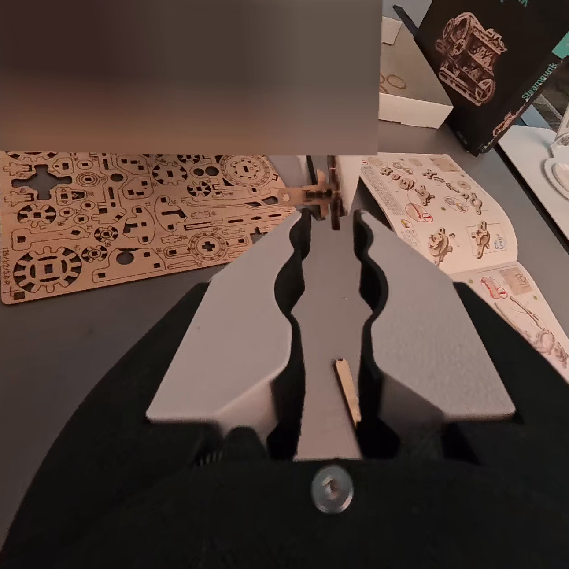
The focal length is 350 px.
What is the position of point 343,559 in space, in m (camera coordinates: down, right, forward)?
(0.033, 0.008, 0.048)

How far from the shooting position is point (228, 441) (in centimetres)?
6.5

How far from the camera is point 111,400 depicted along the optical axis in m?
0.075

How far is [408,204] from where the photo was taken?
0.983ft

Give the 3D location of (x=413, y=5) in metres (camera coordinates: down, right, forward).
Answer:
(-0.519, 0.242, 0.563)

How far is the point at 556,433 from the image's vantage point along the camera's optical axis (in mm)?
57

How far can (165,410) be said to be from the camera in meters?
0.072

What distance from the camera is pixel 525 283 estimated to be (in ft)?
1.000

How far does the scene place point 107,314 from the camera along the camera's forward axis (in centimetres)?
22.2

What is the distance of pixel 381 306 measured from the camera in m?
0.086

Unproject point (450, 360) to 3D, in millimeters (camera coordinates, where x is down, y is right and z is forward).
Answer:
(15, 35, 71)

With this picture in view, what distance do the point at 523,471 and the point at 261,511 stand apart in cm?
4.0

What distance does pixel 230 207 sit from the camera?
0.888 feet
